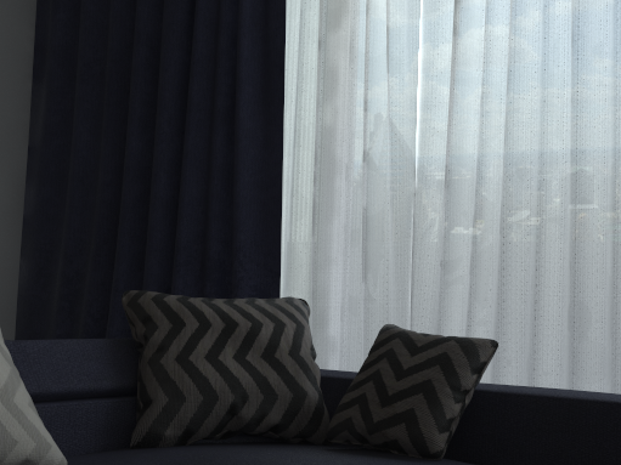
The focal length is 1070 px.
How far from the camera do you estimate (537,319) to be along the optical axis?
11.7ft

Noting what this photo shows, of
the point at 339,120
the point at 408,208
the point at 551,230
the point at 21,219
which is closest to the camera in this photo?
the point at 551,230

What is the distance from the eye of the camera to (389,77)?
13.2 feet

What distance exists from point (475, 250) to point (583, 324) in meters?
0.49

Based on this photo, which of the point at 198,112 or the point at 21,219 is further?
the point at 21,219

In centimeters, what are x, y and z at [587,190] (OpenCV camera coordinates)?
(91, -14, 347)

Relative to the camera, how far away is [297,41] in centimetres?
438

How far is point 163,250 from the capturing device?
15.2 feet

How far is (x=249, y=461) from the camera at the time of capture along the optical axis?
2664 mm

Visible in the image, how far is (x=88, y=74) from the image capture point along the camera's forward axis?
5.03m

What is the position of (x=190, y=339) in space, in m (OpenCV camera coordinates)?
(-0.34, 0.31, 3.15)

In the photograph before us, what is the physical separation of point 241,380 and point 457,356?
622 mm

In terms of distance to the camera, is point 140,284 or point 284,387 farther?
point 140,284

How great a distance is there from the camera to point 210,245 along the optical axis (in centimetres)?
446

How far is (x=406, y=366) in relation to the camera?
9.80 ft

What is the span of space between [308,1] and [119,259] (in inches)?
54.6

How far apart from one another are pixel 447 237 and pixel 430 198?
0.63ft

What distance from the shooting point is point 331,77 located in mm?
4205

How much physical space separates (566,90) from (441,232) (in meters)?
0.69

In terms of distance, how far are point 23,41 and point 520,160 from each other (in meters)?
2.73

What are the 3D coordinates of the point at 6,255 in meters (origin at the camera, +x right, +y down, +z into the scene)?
(-1.41, 0.10, 5.21)

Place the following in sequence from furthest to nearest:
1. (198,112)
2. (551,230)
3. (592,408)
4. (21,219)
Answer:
(21,219), (198,112), (551,230), (592,408)

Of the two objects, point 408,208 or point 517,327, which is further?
point 408,208
